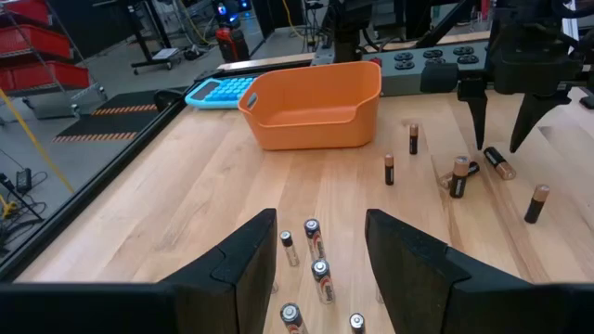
Query: Calculate the tool-frame translation, excluding approach, that aligns the gripper with the silver battery at 285,235. (Unit: millimeters)
Result: 24mm to the left, then 97mm down
Query: how much further forward from the jaw tips to the silver battery at 285,235
(Unit: millimeters)
Result: 147mm
Query: What forward advance puts the fingertips level with the orange tray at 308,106, in millimeters?
Result: 447mm
